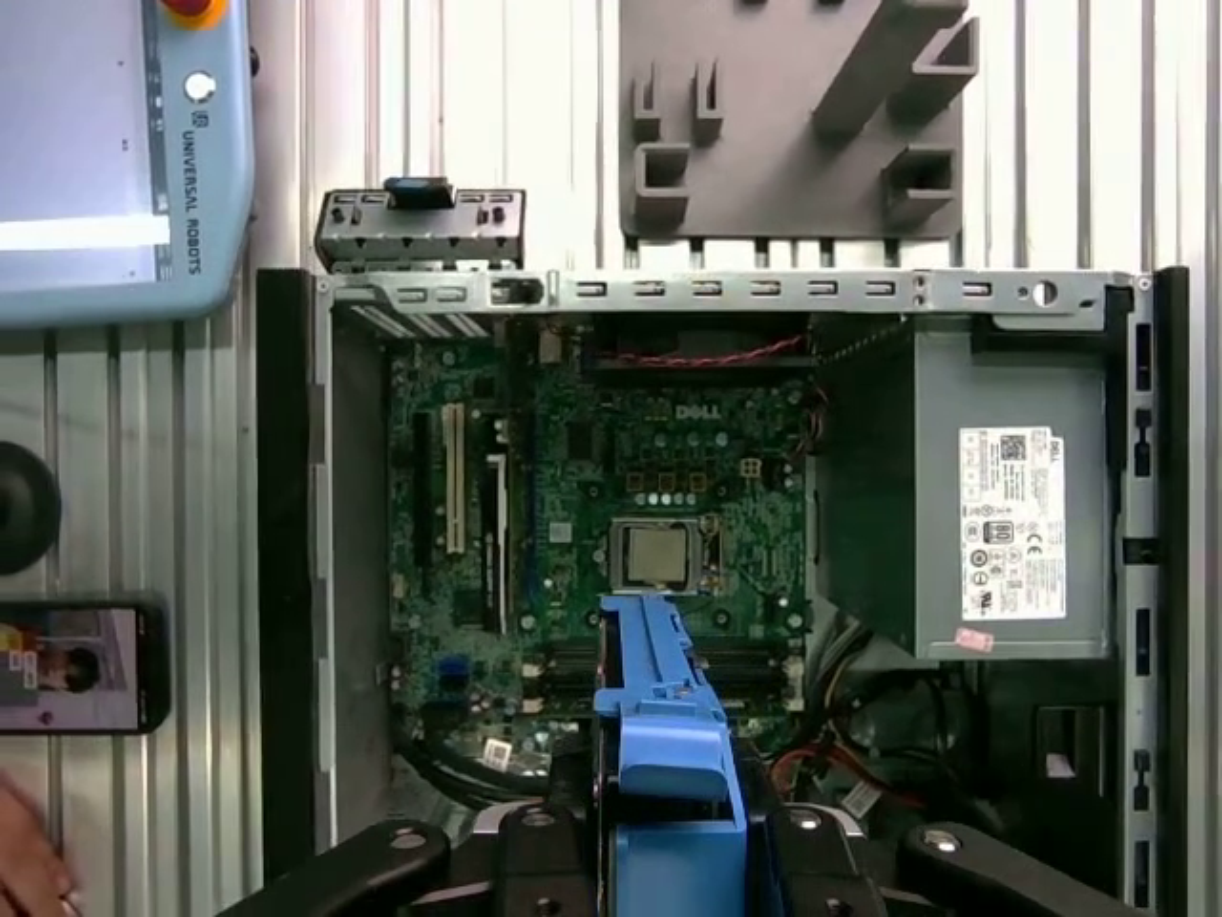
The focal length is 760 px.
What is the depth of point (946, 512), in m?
0.302
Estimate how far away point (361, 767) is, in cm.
40.0
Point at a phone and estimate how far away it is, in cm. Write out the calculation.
Position in the image: (83, 660)
Edge pixels: (85, 598), (85, 734)
Apparent size = 734 - 598 = 136 px
Real size ≈ 8.1 cm
Depth = focal length · real size / apparent size = 760 · 8.1 / 136 = 45.3 cm
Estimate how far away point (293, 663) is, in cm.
28.7
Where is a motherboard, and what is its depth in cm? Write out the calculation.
Position in the image: (562, 478)
Edge pixels: (392, 548), (806, 548)
Apparent size = 806 - 392 = 414 px
Real size ≈ 24.2 cm
Depth = focal length · real size / apparent size = 760 · 24.2 / 414 = 44.4 cm
